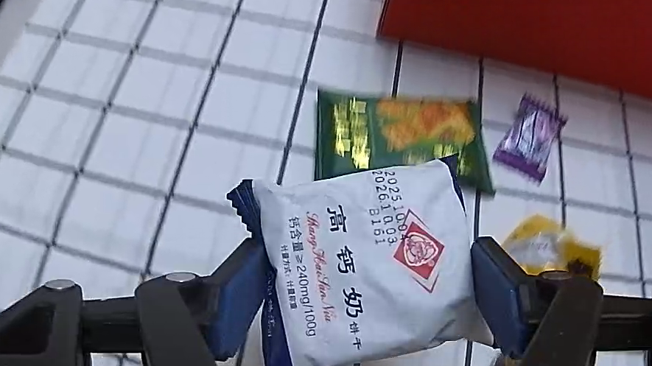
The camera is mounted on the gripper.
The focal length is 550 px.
Prompt: How far is the green cracker pack from where the picture was taken?
Response: The depth at the green cracker pack is 26.1 cm.

Prompt: Before the grasp: does the purple candy fit within a 5 cm grip aperture?
Response: Yes

Prompt: Between the yellow packet near <549, 249> and the white-and-blue biscuit packet near <366, 261>, which is nearer the lens?
Response: Out of the white-and-blue biscuit packet near <366, 261> and the yellow packet near <549, 249>, closest to the camera is the white-and-blue biscuit packet.

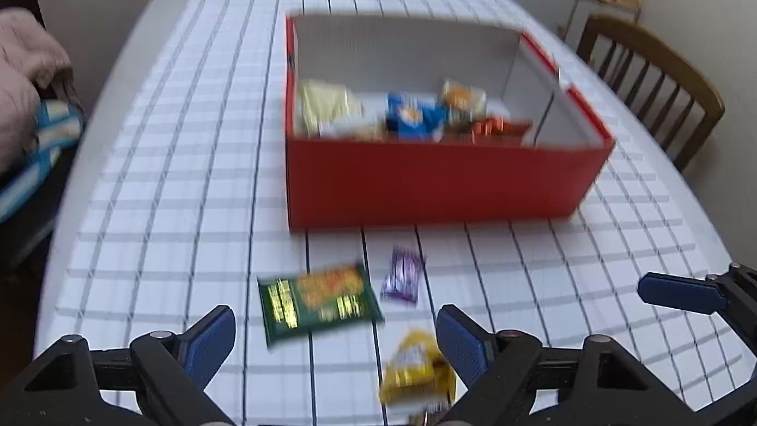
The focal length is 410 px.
Prompt: How far is the green packet near <319, 304> from where the picture was taken?
Response: The depth at the green packet near <319, 304> is 29.0 cm.

Prompt: Before the grasp: does the green packet near <319, 304> fit within a 2.1 cm grip aperture?
Response: No

Prompt: Between the yellow packet near <415, 370> and the red box, which is nearer the lens?
Response: Out of the red box and the yellow packet near <415, 370>, closest to the camera is the yellow packet.

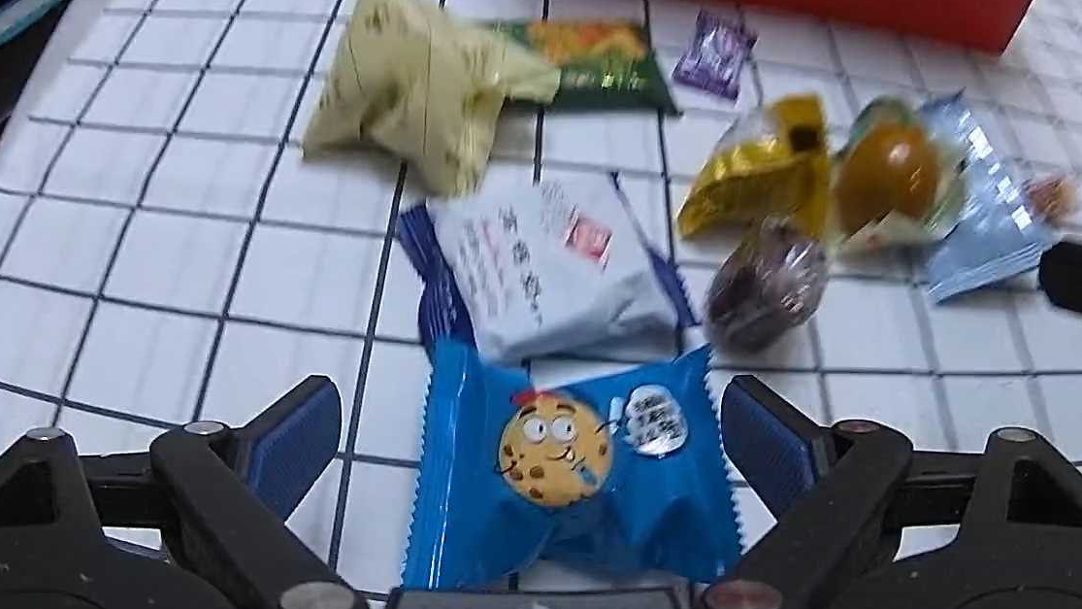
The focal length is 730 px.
Prompt: How far is the green packet from where the picture was taken?
Response: The depth at the green packet is 28.4 cm.

Prompt: Before the grasp: does the small purple sweet near <715, 50> fit within a 5.6 cm grip aperture?
Response: Yes

Prompt: Between the checked tablecloth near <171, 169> and the small purple sweet near <715, 50>, which is nearer the lens?
Response: Out of the small purple sweet near <715, 50> and the checked tablecloth, closest to the camera is the checked tablecloth.

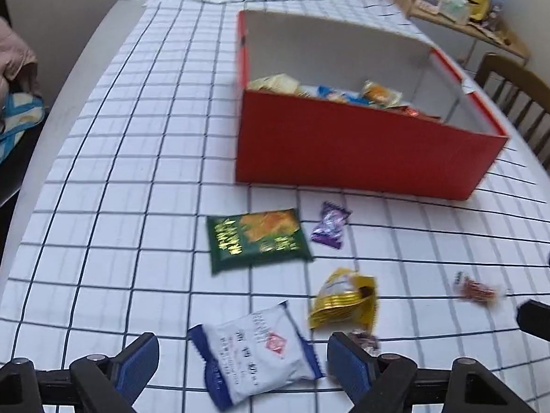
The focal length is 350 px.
Prompt: How far is the small red sweet near <475, 291> from where the picture was taken?
Response: The depth at the small red sweet near <475, 291> is 28.0 cm.

